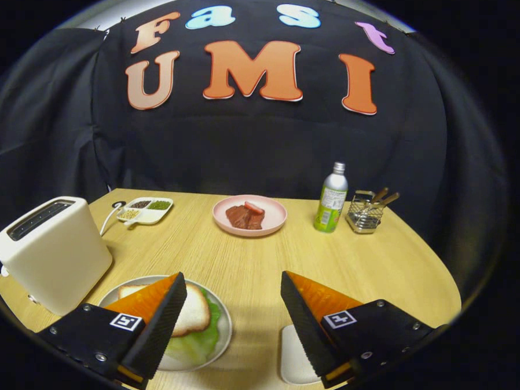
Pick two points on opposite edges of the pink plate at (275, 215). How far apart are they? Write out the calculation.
Actual size: about 20.2 cm
Opposite edges: (213, 215), (286, 215)
Size in pixels = 286 - 213 = 73 px
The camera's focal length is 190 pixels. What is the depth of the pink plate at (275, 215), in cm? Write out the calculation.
Depth = focal length * actual size / size in pixels = 190 * 20.2 / 73 = 52.6 cm
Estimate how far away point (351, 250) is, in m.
0.37
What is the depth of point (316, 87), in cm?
51.4
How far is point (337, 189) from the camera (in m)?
0.40
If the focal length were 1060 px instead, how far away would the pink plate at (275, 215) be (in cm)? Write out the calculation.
Depth = focal length * actual size / size in pixels = 1060 * 20.2 / 73 = 293.3 cm
